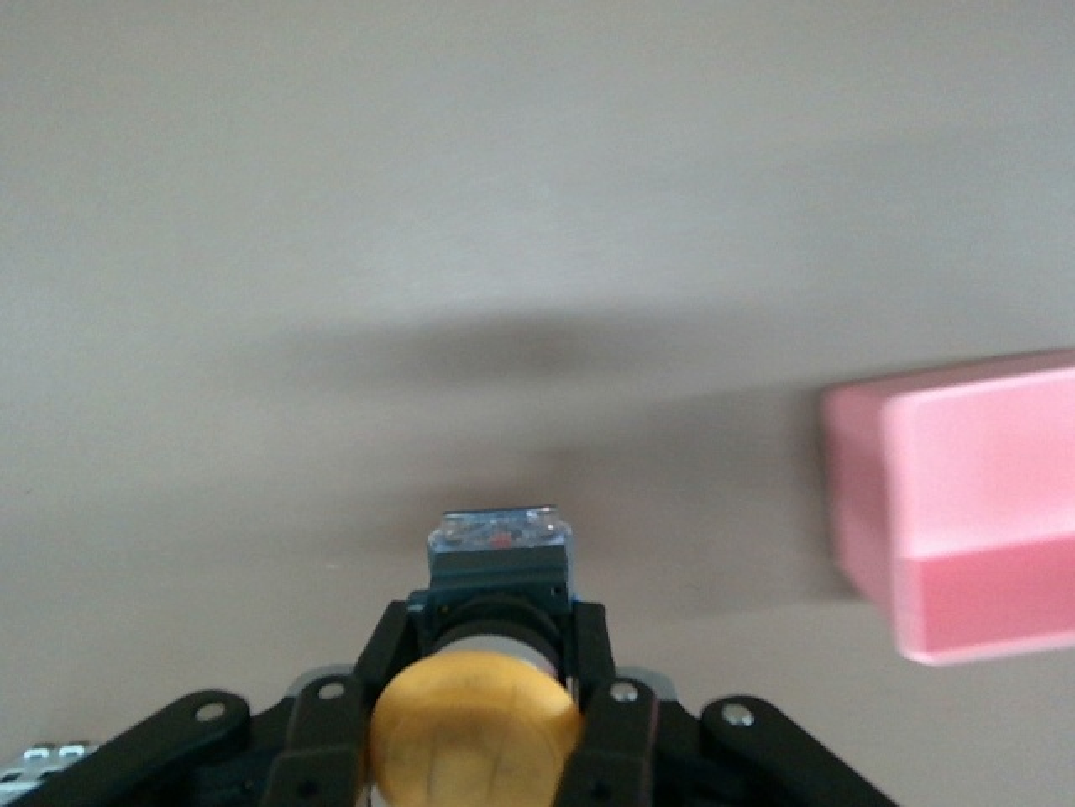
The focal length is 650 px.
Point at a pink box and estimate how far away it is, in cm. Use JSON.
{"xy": [953, 458], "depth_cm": 31.1}
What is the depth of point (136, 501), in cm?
30.9
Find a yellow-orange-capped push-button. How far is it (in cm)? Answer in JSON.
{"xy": [472, 727], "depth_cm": 10.7}
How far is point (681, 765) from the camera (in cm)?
10.5
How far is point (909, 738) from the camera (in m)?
0.34
